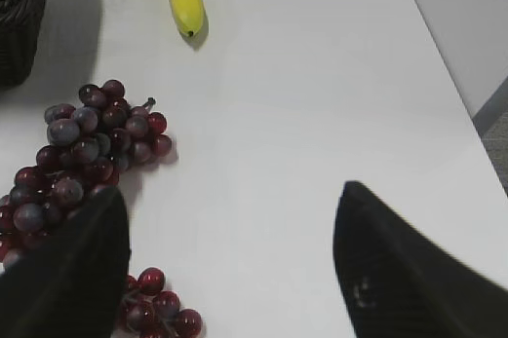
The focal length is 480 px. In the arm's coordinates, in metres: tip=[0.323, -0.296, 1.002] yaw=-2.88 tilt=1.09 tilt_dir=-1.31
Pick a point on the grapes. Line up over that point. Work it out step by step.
Grapes: pixel (87, 158)
Going straight down, the gripper lands: below the image
Gap right in the image: about -0.093 m
Gap up in the image: about 0.124 m
Image right, in the arm's axes = (cos(yaw), sin(yaw)) = (cos(-2.88), sin(-2.88)) = (-0.966, -0.259)
Image up, in the arm's axes = (-sin(yaw), cos(yaw)) = (0.259, -0.966)
Move = gap right * image right + gap up * image up = -0.093 * (-0.966, -0.259) + 0.124 * (0.259, -0.966) = (0.122, -0.096) m
Target = tip + move = (0.323, -0.296) + (0.122, -0.096) = (0.445, -0.392) m
Distance to move = sqrt(0.122^2 + (-0.096)^2) = 0.155 m
Lined up before the move (within 0.02 m)? 0.155 >= 0.02, so no
